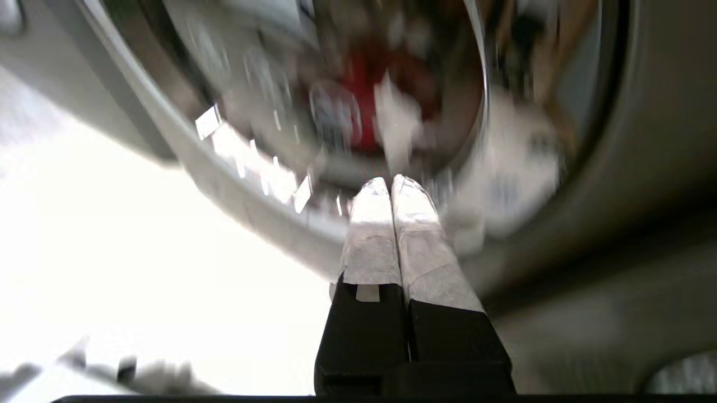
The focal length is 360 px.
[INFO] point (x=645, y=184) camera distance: 9 inches
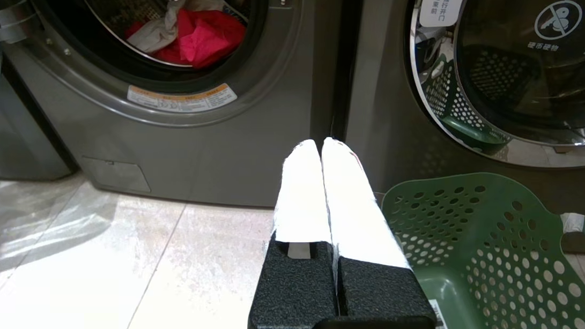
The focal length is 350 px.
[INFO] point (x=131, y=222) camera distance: 37 inches
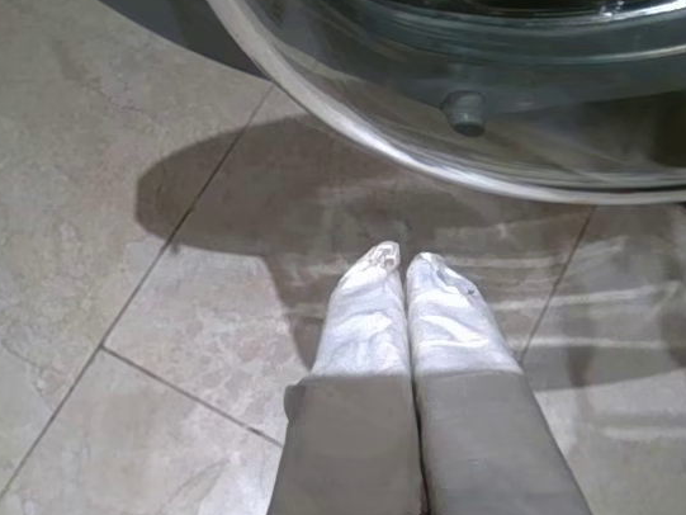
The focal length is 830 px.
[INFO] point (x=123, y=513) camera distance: 27 inches
